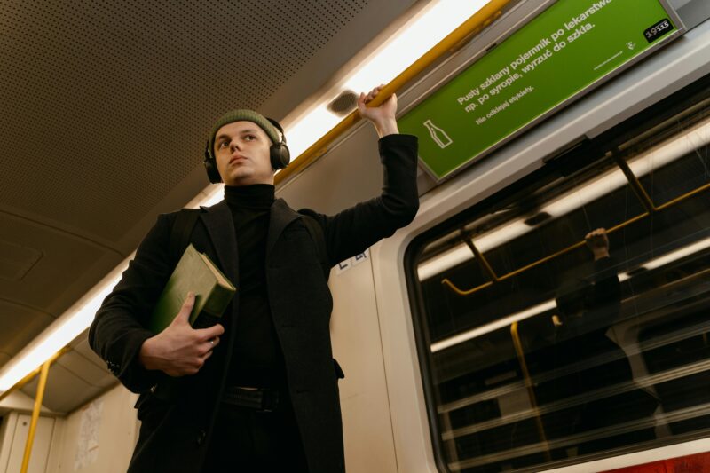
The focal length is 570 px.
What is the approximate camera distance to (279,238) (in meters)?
1.65

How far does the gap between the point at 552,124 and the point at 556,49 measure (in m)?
0.28

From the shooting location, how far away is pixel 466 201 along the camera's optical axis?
2.46m

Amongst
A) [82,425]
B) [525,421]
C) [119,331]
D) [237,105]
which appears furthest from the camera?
[82,425]

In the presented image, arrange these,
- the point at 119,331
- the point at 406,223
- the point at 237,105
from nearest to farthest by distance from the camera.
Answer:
1. the point at 119,331
2. the point at 406,223
3. the point at 237,105

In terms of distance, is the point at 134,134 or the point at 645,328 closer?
the point at 645,328

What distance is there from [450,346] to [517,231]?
57cm

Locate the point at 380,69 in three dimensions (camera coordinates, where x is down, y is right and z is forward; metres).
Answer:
(-0.72, 0.11, 2.46)

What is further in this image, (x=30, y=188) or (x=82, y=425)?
(x=82, y=425)

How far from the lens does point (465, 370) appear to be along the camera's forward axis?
7.90ft

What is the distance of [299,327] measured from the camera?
1.49 meters

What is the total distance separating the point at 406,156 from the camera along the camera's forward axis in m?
1.86

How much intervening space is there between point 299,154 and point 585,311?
1494mm

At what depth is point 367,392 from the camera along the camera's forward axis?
2521mm

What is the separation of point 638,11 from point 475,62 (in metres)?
0.59

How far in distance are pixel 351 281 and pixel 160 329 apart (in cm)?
144

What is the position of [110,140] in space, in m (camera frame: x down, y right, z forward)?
(-0.47, -1.20, 2.80)

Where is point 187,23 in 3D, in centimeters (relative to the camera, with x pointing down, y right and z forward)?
(-85, -66, 226)

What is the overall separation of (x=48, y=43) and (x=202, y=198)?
3.68 feet

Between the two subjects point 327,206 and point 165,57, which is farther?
point 327,206

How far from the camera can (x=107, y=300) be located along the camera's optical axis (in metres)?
1.55

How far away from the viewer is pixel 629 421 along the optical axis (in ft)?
6.21

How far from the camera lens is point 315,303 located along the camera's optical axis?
1.55m
